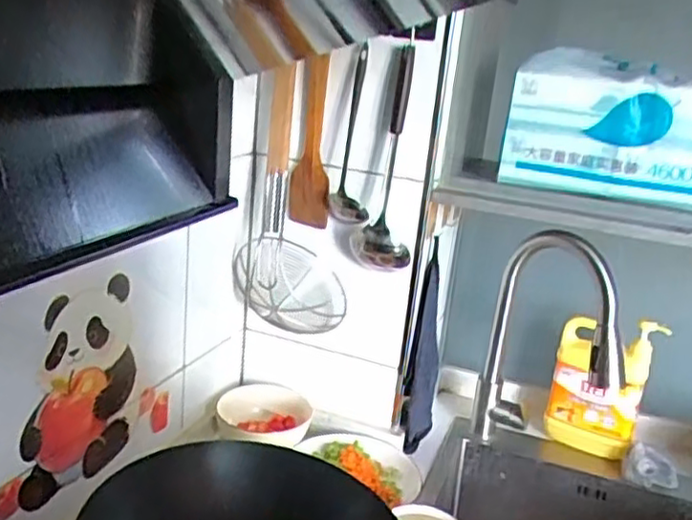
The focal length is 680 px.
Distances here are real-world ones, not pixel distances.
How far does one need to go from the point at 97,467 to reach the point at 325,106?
61.5 centimetres

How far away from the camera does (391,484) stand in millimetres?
1090

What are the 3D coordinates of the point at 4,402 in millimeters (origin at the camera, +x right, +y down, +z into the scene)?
(-371, 155, 741)

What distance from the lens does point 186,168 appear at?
891mm

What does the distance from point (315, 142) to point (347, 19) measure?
0.20 meters

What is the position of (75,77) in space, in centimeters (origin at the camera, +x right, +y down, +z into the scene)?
(-56.3, -38.0, 142.5)

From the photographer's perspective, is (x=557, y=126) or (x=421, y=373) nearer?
(x=557, y=126)

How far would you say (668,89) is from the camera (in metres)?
1.02

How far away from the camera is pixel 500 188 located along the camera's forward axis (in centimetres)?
106.4

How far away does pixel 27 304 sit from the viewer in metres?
0.75

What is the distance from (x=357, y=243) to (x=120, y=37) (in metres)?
0.60

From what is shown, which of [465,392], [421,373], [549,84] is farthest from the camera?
[465,392]

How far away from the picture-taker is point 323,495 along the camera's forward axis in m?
0.79

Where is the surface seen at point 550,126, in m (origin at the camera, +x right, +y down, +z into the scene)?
(0.315, -0.206, 1.054)

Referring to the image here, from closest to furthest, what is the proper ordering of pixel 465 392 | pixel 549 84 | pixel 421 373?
1. pixel 549 84
2. pixel 421 373
3. pixel 465 392

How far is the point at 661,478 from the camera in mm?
1208

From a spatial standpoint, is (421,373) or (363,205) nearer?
(363,205)

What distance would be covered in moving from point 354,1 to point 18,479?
0.78 metres

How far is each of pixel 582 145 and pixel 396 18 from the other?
346 mm

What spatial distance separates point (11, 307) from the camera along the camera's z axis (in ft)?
2.38

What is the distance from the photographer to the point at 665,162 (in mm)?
1005

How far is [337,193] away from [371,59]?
0.694ft

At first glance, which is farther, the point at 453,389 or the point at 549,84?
the point at 453,389
